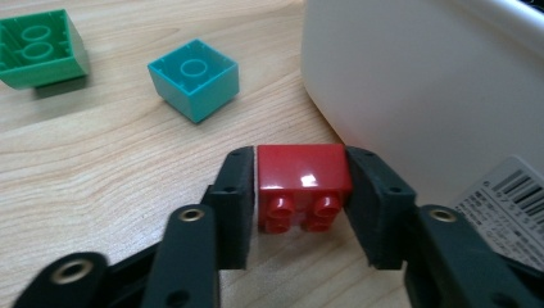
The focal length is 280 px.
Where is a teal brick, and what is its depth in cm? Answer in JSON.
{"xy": [194, 78], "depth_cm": 13.4}
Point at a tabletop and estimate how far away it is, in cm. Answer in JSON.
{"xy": [96, 167], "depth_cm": 12.6}
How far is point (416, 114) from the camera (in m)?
0.081
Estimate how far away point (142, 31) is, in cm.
18.7
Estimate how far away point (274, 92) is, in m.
0.160
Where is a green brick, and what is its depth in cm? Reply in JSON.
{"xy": [40, 49], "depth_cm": 14.0}
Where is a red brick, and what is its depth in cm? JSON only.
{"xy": [302, 173], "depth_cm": 8.4}
